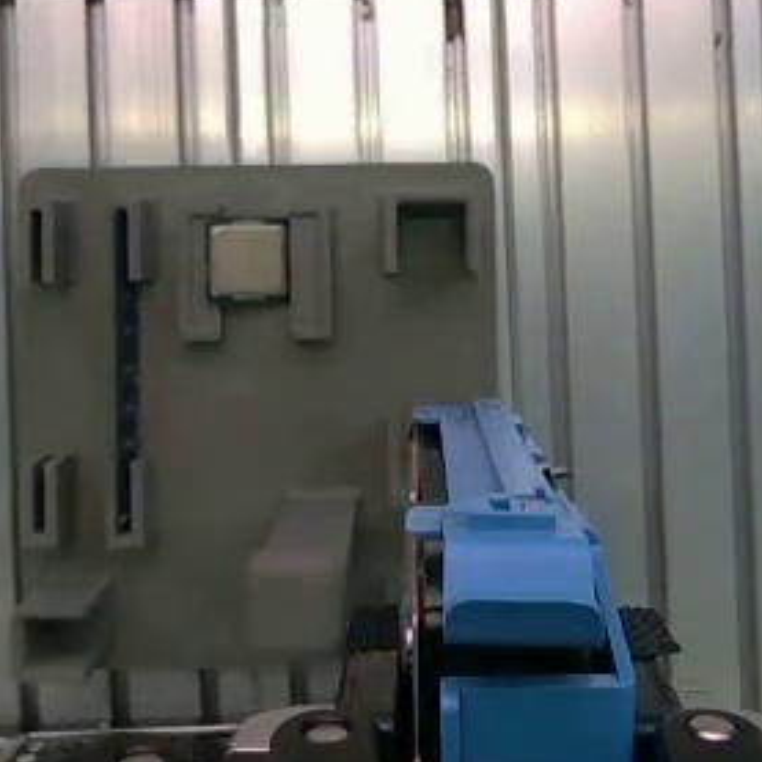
quick one: in the image, would the disk at <504, 570> go down or up to get to the small silver chip at <246, 259>? Return JSON. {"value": "up"}
From the camera's view, does the disk at <504, 570> sit to the right or to the left of the small silver chip at <246, 259>? Return JSON. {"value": "right"}
Compared with 1.7 inches, is the small silver chip at <246, 259> narrower? Return JSON. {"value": true}
